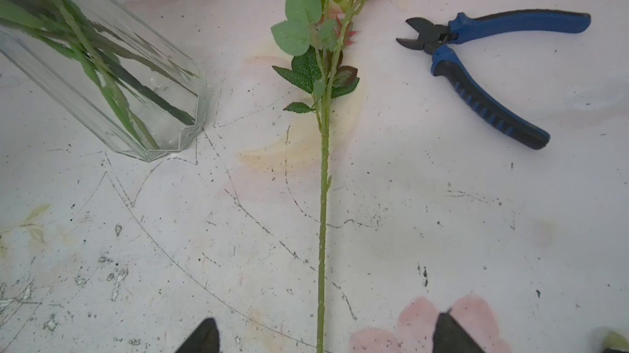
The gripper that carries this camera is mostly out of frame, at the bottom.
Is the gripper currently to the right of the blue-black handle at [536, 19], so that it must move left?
no
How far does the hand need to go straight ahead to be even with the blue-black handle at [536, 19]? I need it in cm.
22.5
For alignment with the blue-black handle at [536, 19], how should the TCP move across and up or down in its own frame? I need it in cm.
18.3 right and 7.2 up
